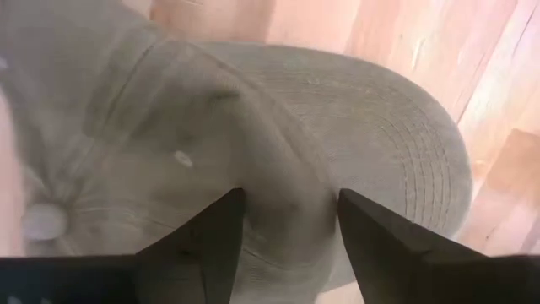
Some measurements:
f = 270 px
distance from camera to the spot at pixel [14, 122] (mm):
109
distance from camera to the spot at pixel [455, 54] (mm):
156
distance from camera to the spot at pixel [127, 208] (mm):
125
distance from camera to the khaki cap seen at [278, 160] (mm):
121
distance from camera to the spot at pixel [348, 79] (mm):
135
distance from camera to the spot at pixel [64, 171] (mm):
117
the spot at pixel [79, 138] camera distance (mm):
115
